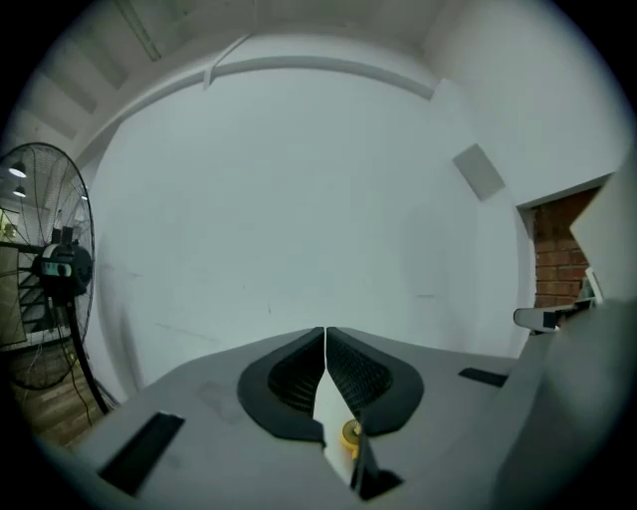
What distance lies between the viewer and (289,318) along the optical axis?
365 mm

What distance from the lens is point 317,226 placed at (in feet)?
1.278

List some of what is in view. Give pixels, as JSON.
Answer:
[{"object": "yellow fan", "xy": [350, 433]}]

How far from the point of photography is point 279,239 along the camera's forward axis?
379mm

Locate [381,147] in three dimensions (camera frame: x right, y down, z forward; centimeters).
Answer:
(20.7, -36.2, 42.5)

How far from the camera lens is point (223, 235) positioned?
36.8cm

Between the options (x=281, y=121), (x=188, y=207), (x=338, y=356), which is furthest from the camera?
(x=281, y=121)

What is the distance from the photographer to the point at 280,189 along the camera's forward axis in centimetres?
38.8

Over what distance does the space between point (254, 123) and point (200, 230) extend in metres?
0.406

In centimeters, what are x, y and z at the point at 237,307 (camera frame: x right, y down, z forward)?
(-22.0, 13.9, 35.7)

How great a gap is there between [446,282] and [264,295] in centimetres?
56.3

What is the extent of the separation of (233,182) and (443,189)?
709mm

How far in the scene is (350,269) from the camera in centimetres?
38.8

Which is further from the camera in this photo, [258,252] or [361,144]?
[361,144]

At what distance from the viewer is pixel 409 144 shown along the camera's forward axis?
43.8 centimetres

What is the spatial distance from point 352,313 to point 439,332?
1.071 ft

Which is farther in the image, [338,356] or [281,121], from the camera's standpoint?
[281,121]

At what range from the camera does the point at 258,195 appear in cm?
38.3
